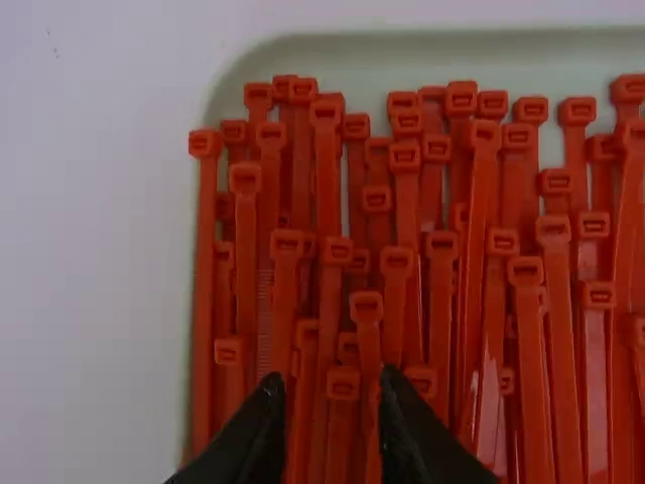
the surface at (300, 350) camera depth - 4.6 in.
measured depth of the surface at (148, 102) - 5.6 in.
the surface at (29, 113) camera distance - 5.8 in.
the surface at (153, 215) distance from lens - 5.4 in.
measured distance the surface at (595, 86) to the surface at (153, 215) - 5.9 in.
camera depth of the surface at (595, 86) - 4.8 in.
camera-to-surface at (69, 410) distance - 5.3 in.
